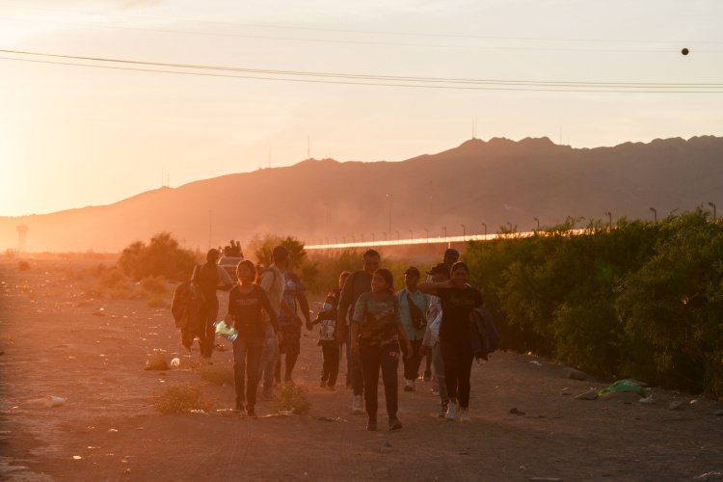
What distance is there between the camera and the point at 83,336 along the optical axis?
28.9 m

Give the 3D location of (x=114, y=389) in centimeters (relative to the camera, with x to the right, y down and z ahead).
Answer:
(-372, 224, 1789)

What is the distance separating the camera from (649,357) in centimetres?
2052

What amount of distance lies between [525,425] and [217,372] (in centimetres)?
582

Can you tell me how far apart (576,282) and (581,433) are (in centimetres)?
994

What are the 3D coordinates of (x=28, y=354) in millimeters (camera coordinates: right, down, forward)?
(-6565, 2233, 23453)

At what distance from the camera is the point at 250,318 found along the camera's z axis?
1508 cm

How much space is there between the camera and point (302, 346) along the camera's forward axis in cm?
2977

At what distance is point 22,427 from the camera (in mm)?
13453

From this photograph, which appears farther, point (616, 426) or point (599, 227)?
point (599, 227)

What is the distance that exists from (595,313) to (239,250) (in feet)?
128

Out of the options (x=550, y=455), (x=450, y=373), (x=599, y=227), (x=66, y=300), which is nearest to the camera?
(x=550, y=455)

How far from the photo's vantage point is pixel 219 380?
62.5ft

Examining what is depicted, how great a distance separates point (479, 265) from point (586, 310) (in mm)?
7531

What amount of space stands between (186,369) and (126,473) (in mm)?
10779

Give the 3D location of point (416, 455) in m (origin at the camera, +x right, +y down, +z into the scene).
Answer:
(0.57, 2.22, 12.30)

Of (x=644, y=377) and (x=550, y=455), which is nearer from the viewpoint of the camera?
(x=550, y=455)

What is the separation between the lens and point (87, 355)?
77.9ft

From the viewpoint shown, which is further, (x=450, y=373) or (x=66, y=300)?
(x=66, y=300)

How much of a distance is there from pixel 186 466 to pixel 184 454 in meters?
0.72

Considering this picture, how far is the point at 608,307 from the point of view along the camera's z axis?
2242cm

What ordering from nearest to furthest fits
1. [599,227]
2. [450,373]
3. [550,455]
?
[550,455] < [450,373] < [599,227]

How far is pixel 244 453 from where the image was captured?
12062mm
